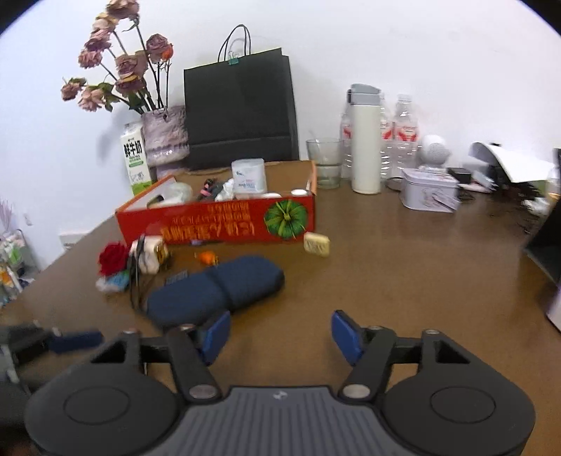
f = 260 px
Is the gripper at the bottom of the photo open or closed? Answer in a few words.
It is open
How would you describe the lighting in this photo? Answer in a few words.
Bright and even
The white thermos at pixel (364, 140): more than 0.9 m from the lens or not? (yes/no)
no
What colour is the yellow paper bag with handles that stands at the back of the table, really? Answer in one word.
Black
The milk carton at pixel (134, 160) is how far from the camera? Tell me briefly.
Looking through the camera, the milk carton at pixel (134, 160) is about 0.620 m away.
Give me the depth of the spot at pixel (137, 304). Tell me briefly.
In this image, the depth of the spot at pixel (137, 304) is roughly 0.276 m.
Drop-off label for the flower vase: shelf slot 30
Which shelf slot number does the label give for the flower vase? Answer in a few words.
Slot 30
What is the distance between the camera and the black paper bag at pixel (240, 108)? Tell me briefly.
The black paper bag at pixel (240, 108) appears at a camera distance of 0.514 m.
